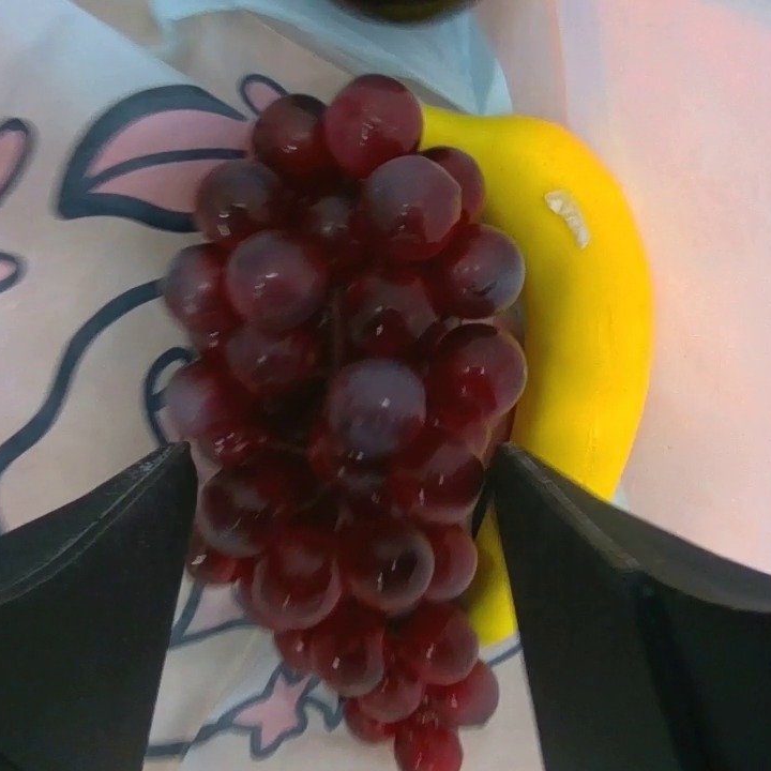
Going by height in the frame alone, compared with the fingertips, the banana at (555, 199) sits higher.
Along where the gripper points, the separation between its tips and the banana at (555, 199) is 2.4 in.
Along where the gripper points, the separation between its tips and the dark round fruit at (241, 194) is 1.4 in.
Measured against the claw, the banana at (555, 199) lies right.
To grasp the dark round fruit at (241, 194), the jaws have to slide left.
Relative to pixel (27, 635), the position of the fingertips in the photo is higher.
